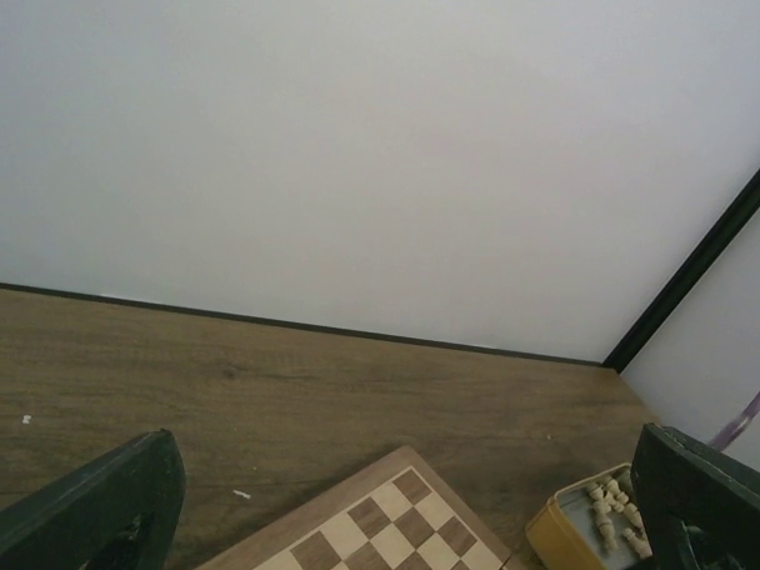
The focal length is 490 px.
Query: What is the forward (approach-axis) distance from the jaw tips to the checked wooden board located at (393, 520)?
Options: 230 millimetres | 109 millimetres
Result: 230 millimetres
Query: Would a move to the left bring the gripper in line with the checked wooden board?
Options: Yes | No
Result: Yes
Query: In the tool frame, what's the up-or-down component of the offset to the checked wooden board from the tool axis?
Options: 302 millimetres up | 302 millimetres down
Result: 302 millimetres down
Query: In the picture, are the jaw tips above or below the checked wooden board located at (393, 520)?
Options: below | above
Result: above
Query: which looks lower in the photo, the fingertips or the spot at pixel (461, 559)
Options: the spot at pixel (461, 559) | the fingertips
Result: the spot at pixel (461, 559)
